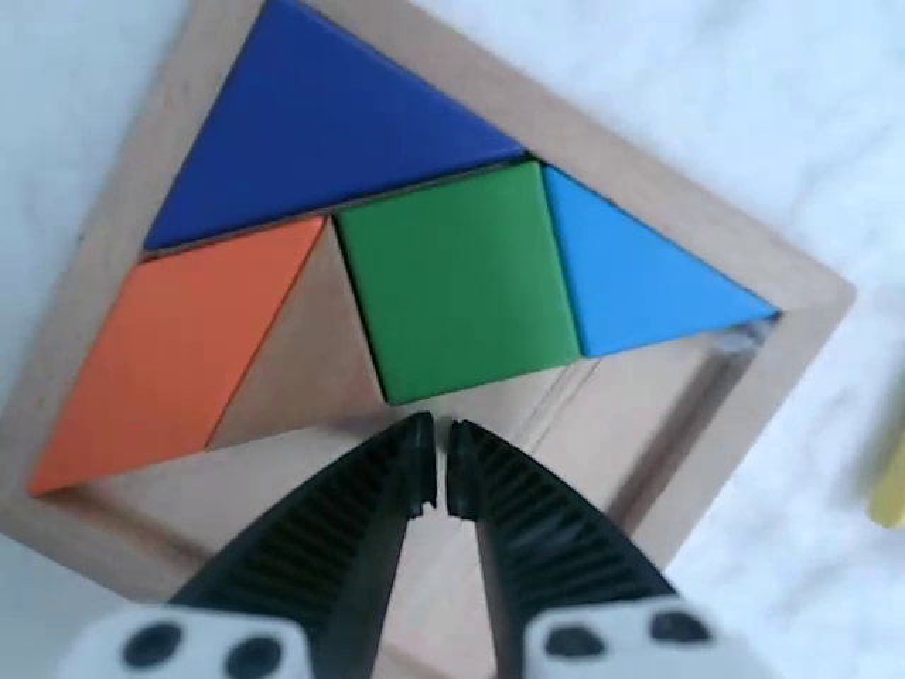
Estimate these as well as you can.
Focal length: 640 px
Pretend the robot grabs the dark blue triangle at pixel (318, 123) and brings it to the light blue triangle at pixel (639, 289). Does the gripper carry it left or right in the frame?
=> right
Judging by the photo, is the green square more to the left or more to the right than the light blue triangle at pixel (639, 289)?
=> left
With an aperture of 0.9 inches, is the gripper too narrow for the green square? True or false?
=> true
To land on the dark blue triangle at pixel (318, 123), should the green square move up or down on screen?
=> up
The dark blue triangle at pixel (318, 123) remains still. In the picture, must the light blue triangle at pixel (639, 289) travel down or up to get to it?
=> up
